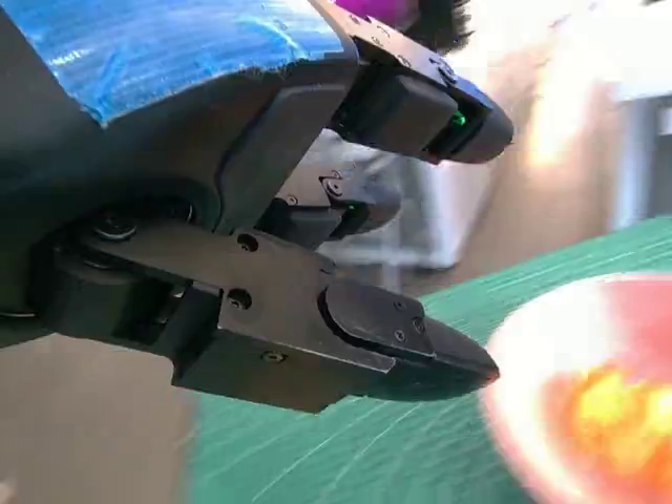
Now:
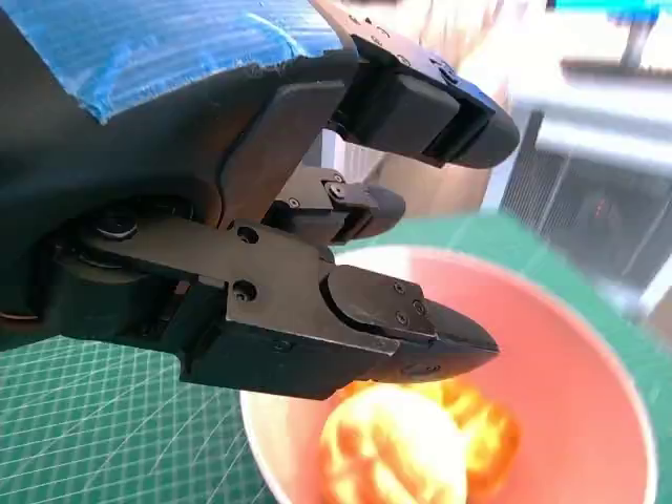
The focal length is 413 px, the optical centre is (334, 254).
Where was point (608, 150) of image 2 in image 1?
out of view
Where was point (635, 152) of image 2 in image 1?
out of view
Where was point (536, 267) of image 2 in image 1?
out of view
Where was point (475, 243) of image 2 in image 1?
[641, 255]
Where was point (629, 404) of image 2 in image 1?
out of view
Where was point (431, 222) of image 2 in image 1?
[582, 245]
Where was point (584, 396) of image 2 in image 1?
out of view
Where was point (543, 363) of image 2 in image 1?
out of view
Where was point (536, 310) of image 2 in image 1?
out of view
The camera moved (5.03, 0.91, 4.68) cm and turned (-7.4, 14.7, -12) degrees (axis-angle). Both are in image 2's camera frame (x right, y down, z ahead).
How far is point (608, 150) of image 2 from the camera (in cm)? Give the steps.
Match in image 1: out of view, so can't triangulate
Depth: about 92.3 cm
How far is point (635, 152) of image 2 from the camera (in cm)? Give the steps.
Match in image 1: out of view, so can't triangulate
Depth: about 89.4 cm
